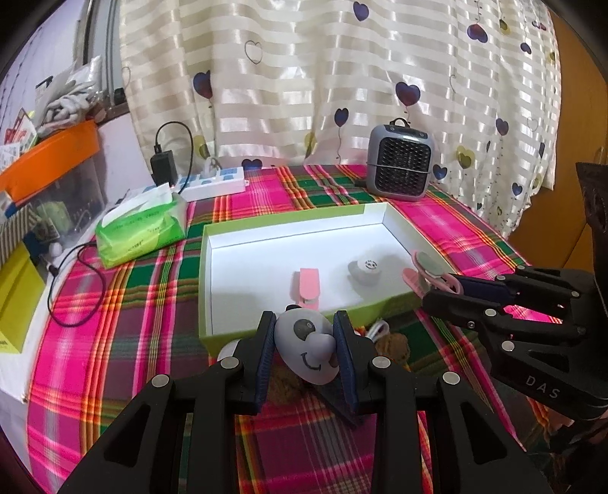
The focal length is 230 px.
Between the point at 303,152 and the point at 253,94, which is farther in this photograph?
the point at 303,152

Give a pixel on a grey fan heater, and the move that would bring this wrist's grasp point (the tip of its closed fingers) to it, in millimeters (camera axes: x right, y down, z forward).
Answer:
[401, 163], offset (166, -195, 222)

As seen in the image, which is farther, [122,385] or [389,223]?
[389,223]

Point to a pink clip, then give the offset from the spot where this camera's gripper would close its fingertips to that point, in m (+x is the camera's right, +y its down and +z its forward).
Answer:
[306, 289], offset (0.002, -0.008, 0.071)

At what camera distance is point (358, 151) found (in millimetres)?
518

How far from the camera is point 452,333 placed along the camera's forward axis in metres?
0.190

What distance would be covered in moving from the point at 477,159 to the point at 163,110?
2.780 feet

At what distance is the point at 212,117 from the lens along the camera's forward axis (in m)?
0.386

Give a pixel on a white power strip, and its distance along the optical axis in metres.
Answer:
[213,182], 0.381 metres

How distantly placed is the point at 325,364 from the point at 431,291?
8.0 cm

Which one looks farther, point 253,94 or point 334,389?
point 253,94

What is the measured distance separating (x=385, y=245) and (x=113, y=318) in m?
0.340

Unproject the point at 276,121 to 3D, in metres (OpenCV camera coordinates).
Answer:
(-0.058, -0.283, 0.425)

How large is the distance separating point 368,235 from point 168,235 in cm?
26.3

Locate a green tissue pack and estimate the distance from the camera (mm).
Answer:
(141,224), 259 mm

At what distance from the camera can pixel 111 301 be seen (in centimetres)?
20.2

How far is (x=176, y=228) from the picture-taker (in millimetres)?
269

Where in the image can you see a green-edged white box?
(281, 219)

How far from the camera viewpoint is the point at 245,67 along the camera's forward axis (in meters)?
0.316

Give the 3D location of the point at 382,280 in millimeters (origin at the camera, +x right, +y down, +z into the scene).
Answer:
(85, 25, 244)

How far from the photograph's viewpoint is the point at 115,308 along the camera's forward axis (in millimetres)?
197

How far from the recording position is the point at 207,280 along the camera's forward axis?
0.220 m

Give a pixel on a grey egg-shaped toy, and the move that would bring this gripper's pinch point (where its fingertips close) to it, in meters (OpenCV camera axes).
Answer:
[308, 348], offset (0.002, 0.008, -0.026)
